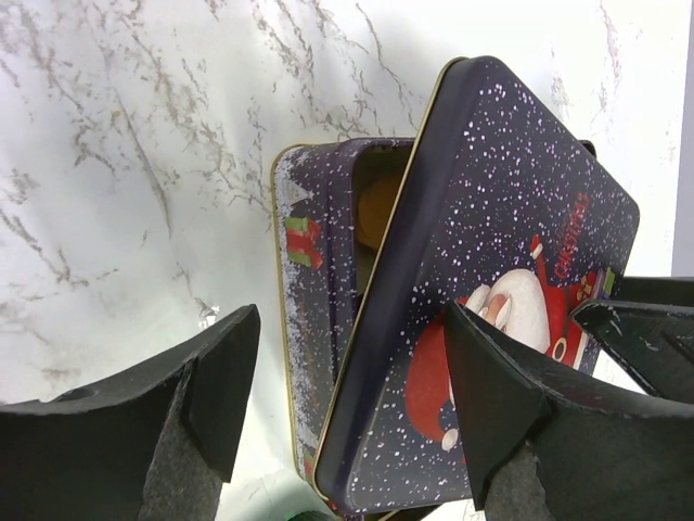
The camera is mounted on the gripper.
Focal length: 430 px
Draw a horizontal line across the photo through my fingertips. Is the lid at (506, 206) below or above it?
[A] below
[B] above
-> [B]
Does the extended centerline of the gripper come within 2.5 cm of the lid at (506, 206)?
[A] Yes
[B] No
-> [B]
